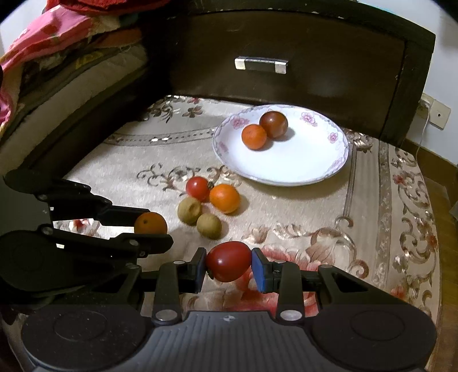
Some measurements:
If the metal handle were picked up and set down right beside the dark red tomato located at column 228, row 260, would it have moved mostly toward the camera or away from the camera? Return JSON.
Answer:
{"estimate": "toward the camera"}
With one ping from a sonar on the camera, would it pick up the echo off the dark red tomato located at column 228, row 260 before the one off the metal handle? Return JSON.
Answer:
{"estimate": "yes"}
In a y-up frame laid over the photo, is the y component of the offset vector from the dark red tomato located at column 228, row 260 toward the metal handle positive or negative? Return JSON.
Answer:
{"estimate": "positive"}
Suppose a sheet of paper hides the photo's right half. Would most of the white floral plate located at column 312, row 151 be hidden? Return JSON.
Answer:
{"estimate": "yes"}
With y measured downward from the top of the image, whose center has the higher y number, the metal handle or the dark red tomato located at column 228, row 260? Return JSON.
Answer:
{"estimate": "the dark red tomato"}
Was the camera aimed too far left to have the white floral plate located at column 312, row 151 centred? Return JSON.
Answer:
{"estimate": "yes"}
